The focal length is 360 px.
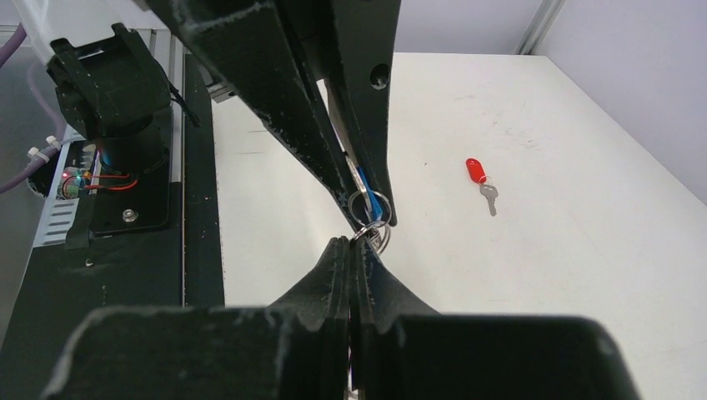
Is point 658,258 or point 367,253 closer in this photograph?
point 367,253

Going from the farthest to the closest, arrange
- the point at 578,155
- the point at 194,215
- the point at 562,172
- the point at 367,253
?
the point at 578,155, the point at 562,172, the point at 194,215, the point at 367,253

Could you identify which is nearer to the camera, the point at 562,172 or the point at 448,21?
the point at 562,172

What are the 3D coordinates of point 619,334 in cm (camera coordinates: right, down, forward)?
(28.4, 14.1, 38.0)

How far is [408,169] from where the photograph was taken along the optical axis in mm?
487

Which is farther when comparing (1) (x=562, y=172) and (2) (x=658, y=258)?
(1) (x=562, y=172)

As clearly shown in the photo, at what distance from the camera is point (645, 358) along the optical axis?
367mm

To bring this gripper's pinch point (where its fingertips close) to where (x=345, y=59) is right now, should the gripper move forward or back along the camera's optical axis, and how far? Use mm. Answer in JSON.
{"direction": "back", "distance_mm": 44}

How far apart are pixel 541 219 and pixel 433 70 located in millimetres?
348

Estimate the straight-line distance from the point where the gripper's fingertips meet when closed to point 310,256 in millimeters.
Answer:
236

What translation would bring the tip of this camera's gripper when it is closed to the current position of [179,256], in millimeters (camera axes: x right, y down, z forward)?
(-171, 35, 204)

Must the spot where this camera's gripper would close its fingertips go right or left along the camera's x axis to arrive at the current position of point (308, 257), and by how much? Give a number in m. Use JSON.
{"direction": "left", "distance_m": 0.046}

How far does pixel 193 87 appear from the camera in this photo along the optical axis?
1.726 feet

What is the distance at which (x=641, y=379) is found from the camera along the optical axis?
352 millimetres

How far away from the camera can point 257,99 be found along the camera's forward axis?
0.344 ft

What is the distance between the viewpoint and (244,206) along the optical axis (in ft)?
1.326

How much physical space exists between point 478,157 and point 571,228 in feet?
0.513

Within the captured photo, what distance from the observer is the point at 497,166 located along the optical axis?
0.522 meters

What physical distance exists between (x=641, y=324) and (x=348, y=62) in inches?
18.21

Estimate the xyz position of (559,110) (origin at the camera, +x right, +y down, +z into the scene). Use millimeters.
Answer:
(376, -170, 655)

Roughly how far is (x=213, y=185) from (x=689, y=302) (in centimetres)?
57.8

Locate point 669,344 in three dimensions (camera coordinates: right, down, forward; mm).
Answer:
(339, 152, 383)

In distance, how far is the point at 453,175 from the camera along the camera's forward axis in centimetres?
49.4

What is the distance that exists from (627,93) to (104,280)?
2.735 feet

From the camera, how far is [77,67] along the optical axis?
0.973ft

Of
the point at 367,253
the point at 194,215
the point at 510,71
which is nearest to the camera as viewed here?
the point at 367,253

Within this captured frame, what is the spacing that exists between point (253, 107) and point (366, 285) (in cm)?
6.2
